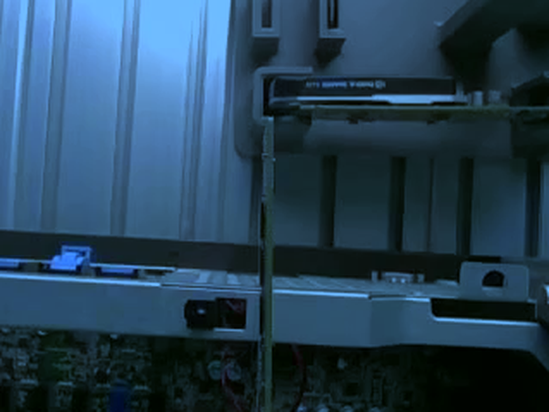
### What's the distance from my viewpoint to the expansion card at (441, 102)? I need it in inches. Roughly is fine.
13 inches.

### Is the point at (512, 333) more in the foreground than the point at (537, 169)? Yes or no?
Yes.

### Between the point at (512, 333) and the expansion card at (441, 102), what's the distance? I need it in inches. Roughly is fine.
5 inches.

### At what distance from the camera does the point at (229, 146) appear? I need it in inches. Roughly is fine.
15 inches.

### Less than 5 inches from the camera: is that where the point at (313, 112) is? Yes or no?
No.

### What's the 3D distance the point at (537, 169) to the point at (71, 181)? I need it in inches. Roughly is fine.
11 inches.

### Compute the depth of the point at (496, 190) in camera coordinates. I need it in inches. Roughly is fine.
16 inches.

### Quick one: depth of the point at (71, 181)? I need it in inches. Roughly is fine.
15 inches.

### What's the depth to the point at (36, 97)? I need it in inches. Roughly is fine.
15 inches.

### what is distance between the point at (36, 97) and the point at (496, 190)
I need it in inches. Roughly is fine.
11 inches.

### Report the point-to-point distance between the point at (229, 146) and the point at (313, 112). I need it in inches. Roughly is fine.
3 inches.

